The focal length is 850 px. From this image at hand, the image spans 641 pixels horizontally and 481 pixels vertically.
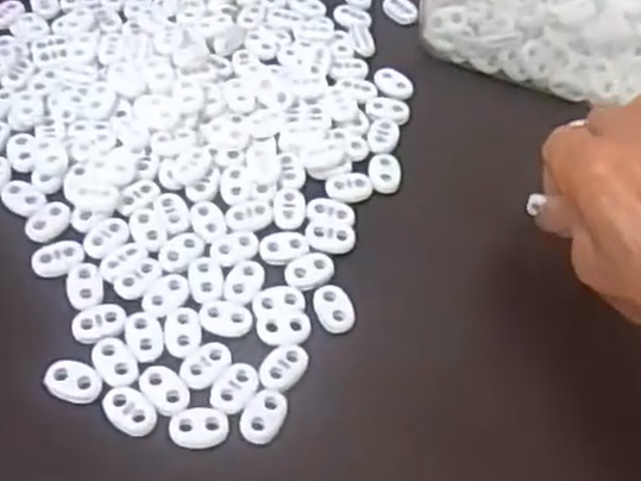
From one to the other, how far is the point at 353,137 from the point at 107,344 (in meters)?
0.16

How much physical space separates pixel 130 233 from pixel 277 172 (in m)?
0.08

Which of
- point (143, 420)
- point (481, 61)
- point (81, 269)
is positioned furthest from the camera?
point (481, 61)

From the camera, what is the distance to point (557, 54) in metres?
0.46

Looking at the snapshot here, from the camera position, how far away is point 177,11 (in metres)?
0.46

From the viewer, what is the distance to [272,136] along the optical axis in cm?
41.5

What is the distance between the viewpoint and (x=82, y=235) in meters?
0.37

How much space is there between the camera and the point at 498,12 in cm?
45.3

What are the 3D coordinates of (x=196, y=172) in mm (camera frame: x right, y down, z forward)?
(-59, -33, 398)

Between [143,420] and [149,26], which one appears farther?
[149,26]

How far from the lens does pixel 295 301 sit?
364mm

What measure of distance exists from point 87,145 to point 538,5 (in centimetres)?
24.8

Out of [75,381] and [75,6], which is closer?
[75,381]

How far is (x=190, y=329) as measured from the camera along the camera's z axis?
351mm

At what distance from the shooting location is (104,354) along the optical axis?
0.34 m

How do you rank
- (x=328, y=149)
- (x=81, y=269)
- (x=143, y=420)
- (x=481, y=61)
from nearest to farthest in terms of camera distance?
1. (x=143, y=420)
2. (x=81, y=269)
3. (x=328, y=149)
4. (x=481, y=61)

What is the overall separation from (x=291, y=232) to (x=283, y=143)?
0.173ft

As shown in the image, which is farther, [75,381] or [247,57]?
[247,57]

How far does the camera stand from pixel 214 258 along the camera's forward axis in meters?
0.37

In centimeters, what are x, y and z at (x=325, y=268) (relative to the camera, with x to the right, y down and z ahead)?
(0.1, 1.2, 37.6)

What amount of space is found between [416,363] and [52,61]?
0.27 metres

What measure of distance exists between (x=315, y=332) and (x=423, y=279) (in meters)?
0.15

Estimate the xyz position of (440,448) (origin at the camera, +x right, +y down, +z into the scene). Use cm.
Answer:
(6.9, 12.1, 50.9)
